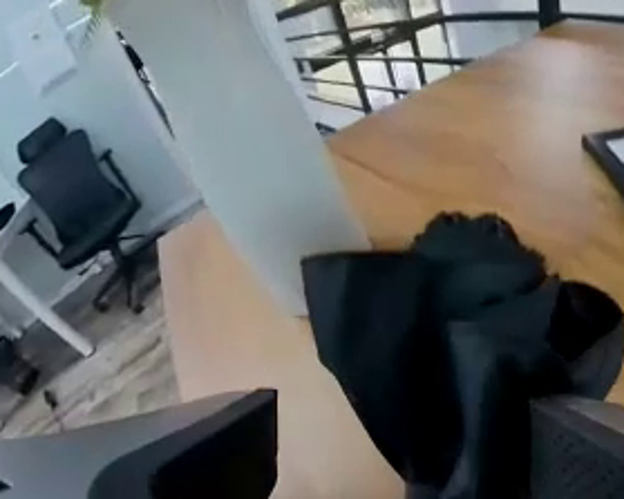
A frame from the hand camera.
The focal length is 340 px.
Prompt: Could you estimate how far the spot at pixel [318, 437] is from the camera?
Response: The depth is 8.4 inches.

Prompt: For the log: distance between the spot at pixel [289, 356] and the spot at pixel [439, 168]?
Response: That's roughly 10.2 inches.

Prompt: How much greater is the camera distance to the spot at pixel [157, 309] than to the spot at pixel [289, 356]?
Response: That's about 67.8 inches.

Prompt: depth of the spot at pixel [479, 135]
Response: The camera is 14.8 inches from the spot at pixel [479, 135].

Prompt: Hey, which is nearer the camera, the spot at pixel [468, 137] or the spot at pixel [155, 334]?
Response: The spot at pixel [468, 137] is the nearer one.

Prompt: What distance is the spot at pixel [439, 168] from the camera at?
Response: Close to 14.3 inches.

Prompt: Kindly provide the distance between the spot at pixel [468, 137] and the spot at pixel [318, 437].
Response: It comes to 14.7 inches.

